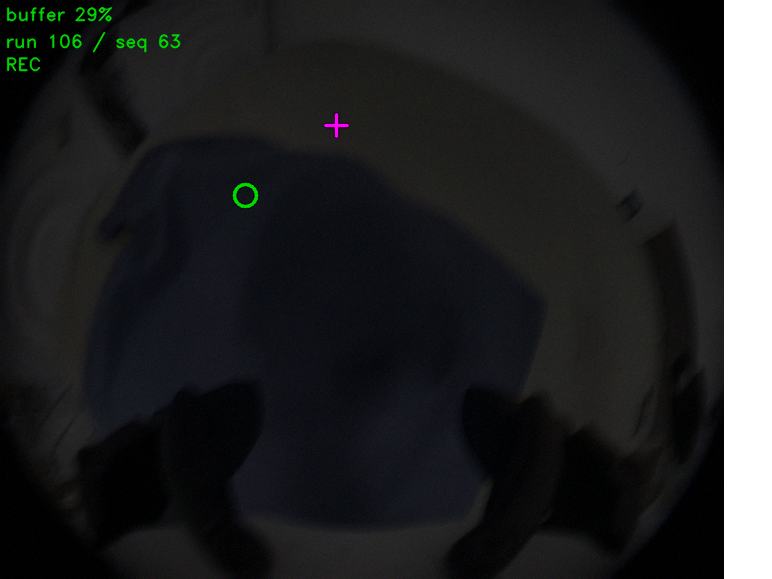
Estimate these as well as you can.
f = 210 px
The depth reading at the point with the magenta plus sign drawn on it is 19.9 centimeters.
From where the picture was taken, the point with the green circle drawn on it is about 14.9 centimeters away.
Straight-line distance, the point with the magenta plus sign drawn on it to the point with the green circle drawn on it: 14.0 centimeters.
